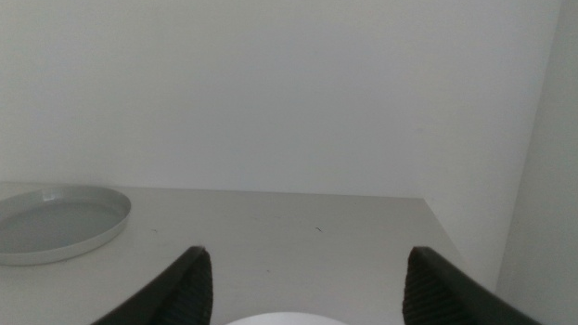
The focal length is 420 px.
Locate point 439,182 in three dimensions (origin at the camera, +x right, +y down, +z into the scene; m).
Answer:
(0.229, 0.030, 0.644)

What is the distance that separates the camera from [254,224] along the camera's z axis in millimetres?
555

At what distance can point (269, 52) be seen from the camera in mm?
590

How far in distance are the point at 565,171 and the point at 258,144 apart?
1.346 feet

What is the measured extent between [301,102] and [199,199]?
212mm

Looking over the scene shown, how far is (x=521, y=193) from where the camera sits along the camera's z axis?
0.633 metres

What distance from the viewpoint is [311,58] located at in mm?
591

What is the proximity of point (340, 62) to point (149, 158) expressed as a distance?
0.324 meters

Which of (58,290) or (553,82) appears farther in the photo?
(553,82)

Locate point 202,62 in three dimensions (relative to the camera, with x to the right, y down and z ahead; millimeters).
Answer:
(-123, -142, 598)

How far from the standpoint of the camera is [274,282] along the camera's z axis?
0.431m

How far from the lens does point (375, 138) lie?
2.051ft

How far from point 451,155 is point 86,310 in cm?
51.4

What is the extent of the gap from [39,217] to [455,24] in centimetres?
61.4

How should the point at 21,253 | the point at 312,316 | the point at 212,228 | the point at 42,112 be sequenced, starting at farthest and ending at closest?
the point at 42,112 → the point at 212,228 → the point at 21,253 → the point at 312,316

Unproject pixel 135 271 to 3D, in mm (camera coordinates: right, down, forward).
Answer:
(-162, 115, 442)

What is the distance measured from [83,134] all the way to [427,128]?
0.517 m

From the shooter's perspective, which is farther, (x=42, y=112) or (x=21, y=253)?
(x=42, y=112)

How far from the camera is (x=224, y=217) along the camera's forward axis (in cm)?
57.1

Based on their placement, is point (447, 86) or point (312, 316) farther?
point (447, 86)

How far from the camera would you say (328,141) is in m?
0.629

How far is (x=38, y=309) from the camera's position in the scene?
0.378 meters

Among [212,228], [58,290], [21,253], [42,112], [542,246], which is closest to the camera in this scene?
[58,290]
